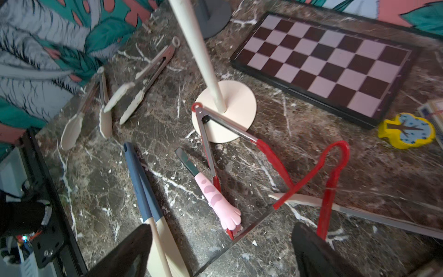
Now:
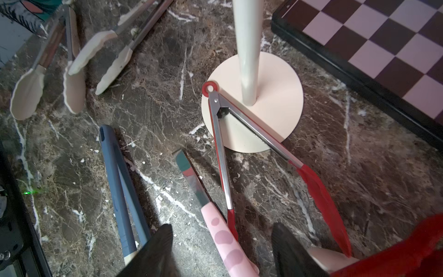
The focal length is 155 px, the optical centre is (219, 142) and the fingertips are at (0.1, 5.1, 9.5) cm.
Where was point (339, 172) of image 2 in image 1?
[285, 143]
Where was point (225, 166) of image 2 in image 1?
[210, 153]
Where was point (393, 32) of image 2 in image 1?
[296, 57]
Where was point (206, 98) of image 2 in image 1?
[194, 113]
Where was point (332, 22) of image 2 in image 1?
[263, 57]
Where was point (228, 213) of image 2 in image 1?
[213, 178]
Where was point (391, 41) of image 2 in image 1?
[296, 62]
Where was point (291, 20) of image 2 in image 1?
[241, 60]
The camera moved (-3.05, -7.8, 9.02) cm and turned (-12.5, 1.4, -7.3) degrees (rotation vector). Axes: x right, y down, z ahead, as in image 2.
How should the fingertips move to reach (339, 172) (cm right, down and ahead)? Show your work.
Match in image 1: (285, 143)
Lens distortion: small
Without the rotation = (285, 143) rotated by (12.5, -1.4, 7.3) degrees = (283, 117)
Disparity in x = 283 - 339 = -56 px
Pixels from centre = 283 - 219 = 64 px
Depth = (focal length · move right - pixels from centre · move ahead) / disparity = (155 · (-3.05) - 64 · 9.02) / (-56) = (-472.75 - 577.28) / (-56) = -1050.03 / (-56) = 18.8 cm
Right of the camera ≈ 14.6 cm
Down from the camera ≈ 3.4 cm
From the fingertips = (right, down, depth) - fingertips = (14.6, 3.4, 18.8) - (0.1, 5.1, 9.5) = (14.5, -1.7, 9.3) cm
Is that point where the fingertips would close? no
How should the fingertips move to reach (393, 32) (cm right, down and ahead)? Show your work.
Match in image 1: (296, 57)
Lens distortion: small
Without the rotation = (296, 57) rotated by (12.5, -1.4, 7.3) degrees = (317, 21)
Disparity in x = 317 - 393 = -76 px
Pixels from centre = 317 - 219 = 98 px
Depth = (focal length · move right - pixels from centre · move ahead) / disparity = (155 · (-3.05) - 98 · 9.02) / (-76) = (-472.75 - 883.96) / (-76) = -1356.71 / (-76) = 17.9 cm
Right of the camera ≈ 20.1 cm
Down from the camera ≈ -11.9 cm
From the fingertips = (right, down, depth) - fingertips = (20.1, -11.9, 17.9) - (0.1, 5.1, 9.5) = (20.0, -17.0, 8.4) cm
Is that point where the fingertips would close? no
